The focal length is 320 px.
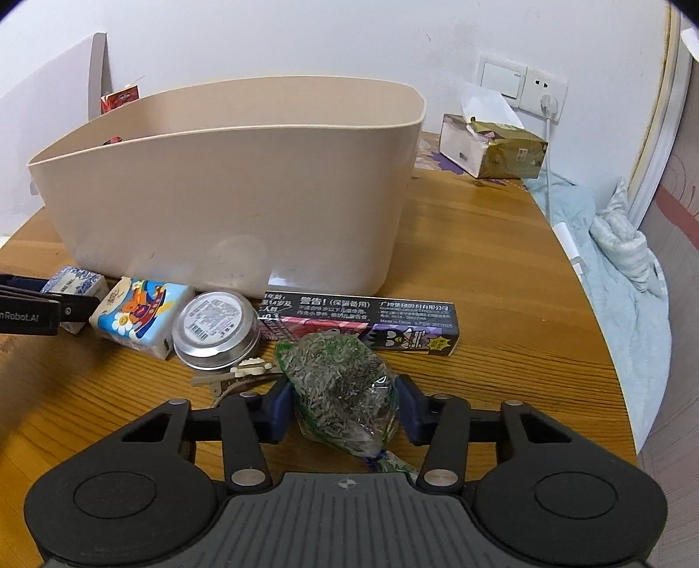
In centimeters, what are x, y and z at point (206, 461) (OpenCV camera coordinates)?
(-6.8, 7.5, 13.6)

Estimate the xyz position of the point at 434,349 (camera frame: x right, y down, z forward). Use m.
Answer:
(0.051, 0.024, 0.182)

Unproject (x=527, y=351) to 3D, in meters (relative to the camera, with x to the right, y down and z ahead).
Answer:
(0.120, 0.029, 0.191)

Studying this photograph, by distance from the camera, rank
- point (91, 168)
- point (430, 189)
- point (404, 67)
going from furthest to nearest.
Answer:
point (404, 67) > point (430, 189) > point (91, 168)

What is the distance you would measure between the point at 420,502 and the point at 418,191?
0.335 meters

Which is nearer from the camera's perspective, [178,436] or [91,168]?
[178,436]

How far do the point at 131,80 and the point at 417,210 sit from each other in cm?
71.1

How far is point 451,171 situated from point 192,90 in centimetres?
33.3

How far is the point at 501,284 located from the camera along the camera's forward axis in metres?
0.236

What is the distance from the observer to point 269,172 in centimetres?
12.9

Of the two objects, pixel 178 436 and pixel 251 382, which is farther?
pixel 251 382

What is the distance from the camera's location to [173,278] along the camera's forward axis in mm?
190

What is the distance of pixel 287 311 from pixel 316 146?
8.9 centimetres

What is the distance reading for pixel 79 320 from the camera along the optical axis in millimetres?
161

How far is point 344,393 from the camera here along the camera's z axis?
0.123 m

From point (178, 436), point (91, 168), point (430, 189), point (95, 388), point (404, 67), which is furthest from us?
point (404, 67)

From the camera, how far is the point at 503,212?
32.1cm

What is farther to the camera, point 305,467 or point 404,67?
point 404,67

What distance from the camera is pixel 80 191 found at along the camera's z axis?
0.140m

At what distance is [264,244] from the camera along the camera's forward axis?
6.40 inches

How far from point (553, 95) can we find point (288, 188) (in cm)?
57.5

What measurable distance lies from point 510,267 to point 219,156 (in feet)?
0.775

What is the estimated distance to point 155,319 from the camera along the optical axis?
0.168m
